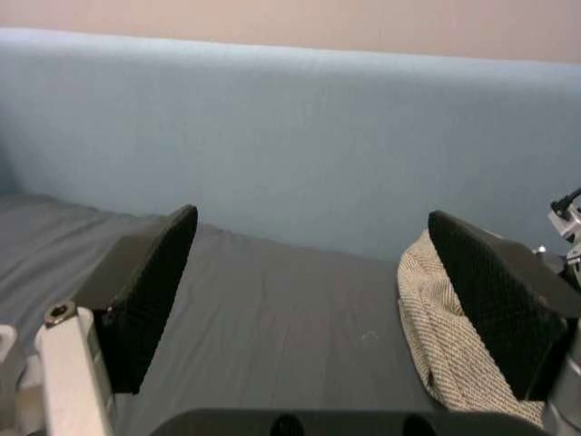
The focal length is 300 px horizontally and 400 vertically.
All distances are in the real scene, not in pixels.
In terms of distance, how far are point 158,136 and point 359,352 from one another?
2.095 ft

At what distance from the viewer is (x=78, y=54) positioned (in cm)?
77.5

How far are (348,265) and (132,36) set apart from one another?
0.771m

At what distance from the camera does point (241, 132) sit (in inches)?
29.29

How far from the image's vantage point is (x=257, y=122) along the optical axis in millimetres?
733

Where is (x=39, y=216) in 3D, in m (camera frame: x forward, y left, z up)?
(0.740, 0.625, 0.006)

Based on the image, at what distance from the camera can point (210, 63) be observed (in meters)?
0.729

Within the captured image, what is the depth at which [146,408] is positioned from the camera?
0.400m

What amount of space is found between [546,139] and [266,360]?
692mm

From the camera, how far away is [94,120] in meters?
0.799

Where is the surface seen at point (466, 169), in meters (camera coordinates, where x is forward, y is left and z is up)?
(0.679, -0.412, 0.087)

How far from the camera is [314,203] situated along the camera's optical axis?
0.749m

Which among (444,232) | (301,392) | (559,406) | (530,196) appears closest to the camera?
(559,406)

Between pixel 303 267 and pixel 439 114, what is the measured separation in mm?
402

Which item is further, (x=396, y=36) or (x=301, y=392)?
(x=396, y=36)

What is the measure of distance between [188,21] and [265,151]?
36.5cm

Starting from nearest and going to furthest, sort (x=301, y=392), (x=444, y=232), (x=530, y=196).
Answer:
(x=444, y=232) → (x=301, y=392) → (x=530, y=196)

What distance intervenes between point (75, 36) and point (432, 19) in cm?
94.0

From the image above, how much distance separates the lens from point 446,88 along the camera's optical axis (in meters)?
0.655

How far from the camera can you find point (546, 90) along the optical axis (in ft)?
2.057

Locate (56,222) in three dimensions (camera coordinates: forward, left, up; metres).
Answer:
(0.713, 0.560, -0.006)

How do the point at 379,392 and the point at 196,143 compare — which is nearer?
the point at 379,392

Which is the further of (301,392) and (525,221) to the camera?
(525,221)
